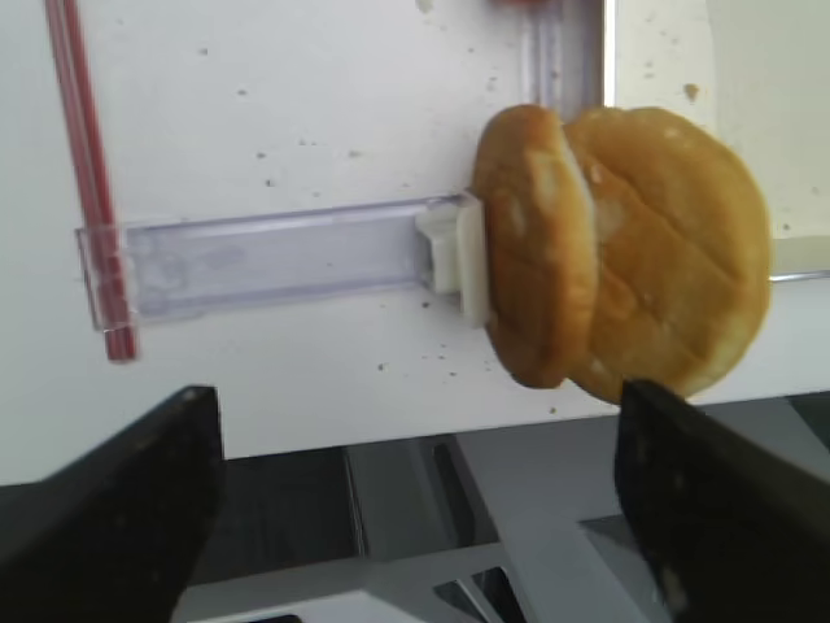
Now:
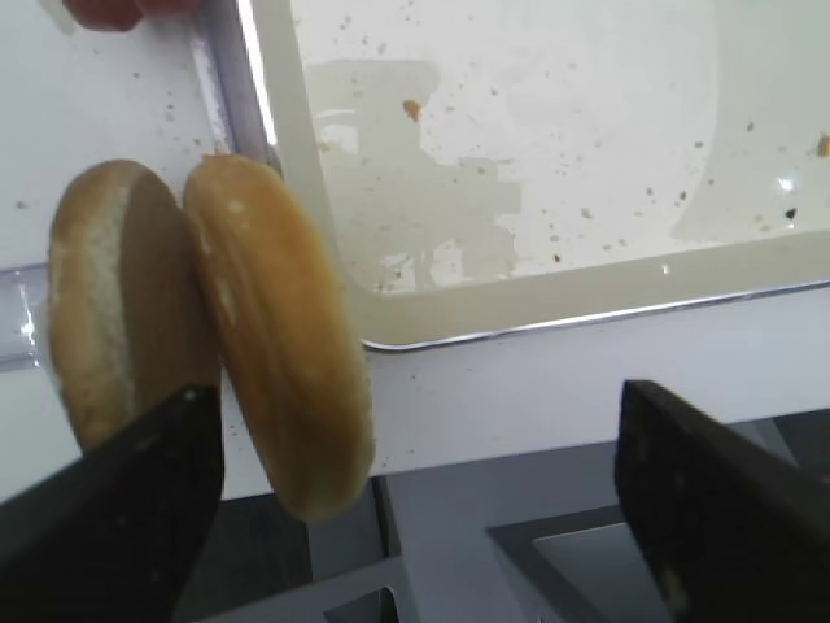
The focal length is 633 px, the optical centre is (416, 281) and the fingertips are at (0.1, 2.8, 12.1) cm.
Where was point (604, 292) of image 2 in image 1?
out of view
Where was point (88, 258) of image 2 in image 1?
[568, 165]
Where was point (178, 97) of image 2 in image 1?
[501, 71]
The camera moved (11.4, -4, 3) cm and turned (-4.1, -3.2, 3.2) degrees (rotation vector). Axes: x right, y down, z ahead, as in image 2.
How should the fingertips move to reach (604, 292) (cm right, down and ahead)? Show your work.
Same point in image 1: out of view, so can't triangulate
Depth by eye ≈ 20.8 cm
Right of the camera = (x − centre x) × depth / focal length = (604 − 416) × 20.8 / 633 = 6.2 cm
Down from the camera = (y − centre y) × depth / focal length = (292 − 281) × 20.8 / 633 = 0.4 cm
From the fingertips = (right, down, depth) − fingertips = (6.2, 0.4, 20.8) − (0.1, 2.8, 12.1) = (6.1, -2.4, 8.7) cm
Between the fingers? no
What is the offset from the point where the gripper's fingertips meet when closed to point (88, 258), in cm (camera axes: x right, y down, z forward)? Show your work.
Same point in image 1: (568, 165)
Lens distortion: small
Corrected for the turn = (568, 165) rotated by (4.1, 3.2, -3.2) degrees = (601, 106)
Disparity in x = 601 − 88 = 513 px
Pixels from centre = 601 − 416 = 185 px
Depth = (focal length × move right − pixels from centre × move ahead) / disparity = (633 × 11.4 − 185 × 3) / 513 = (7216.2 − 555) / 513 = 6661.2 / 513 = 13.0 cm
Right of the camera = (x − centre x) × depth / focal length = (88 − 416) × 13.0 / 633 = -6.7 cm
Down from the camera = (y − centre y) × depth / focal length = (258 − 281) × 13.0 / 633 = -0.5 cm
From the fingertips = (right, down, depth) − fingertips = (-6.7, -0.5, 13.0) − (0.1, 2.8, 12.1) = (-6.8, -3.3, 0.9) cm
Between the fingers? no
